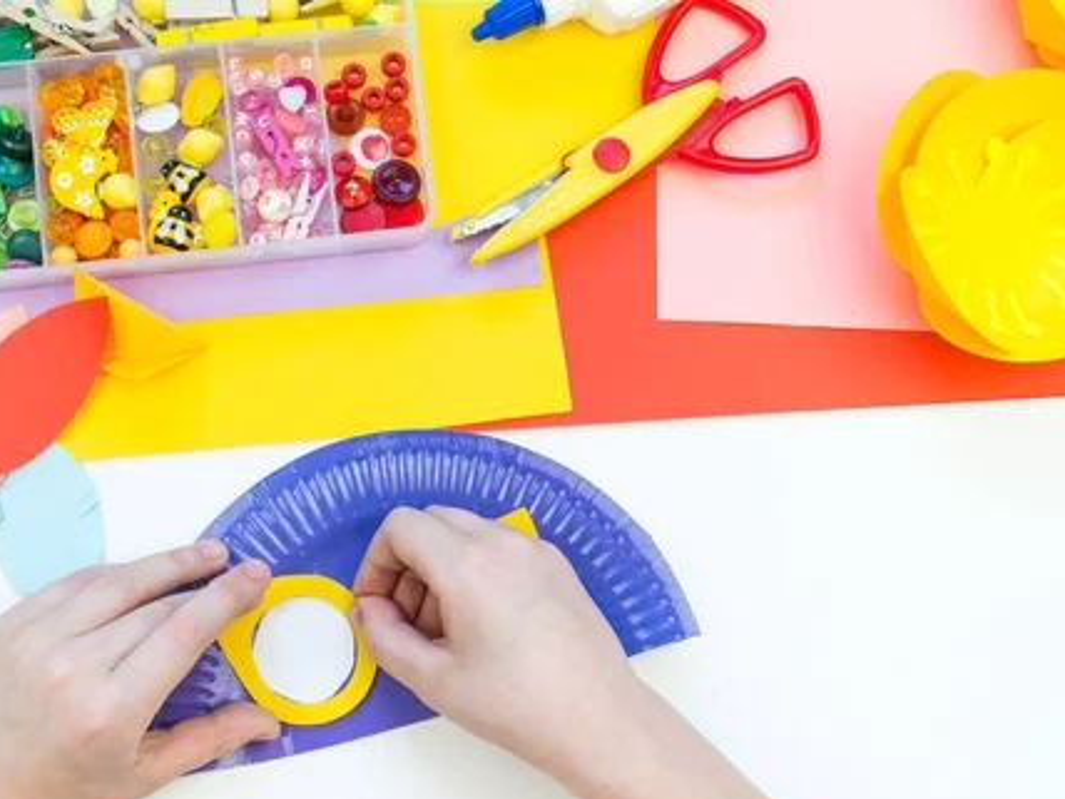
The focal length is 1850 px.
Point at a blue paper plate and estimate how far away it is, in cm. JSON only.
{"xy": [421, 476], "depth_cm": 64.4}
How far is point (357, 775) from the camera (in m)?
0.63
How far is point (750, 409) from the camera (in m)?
0.66
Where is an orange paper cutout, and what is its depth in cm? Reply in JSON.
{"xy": [21, 397], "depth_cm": 64.7}
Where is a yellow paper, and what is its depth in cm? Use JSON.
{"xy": [339, 377], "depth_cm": 65.5}
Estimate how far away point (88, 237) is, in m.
0.66
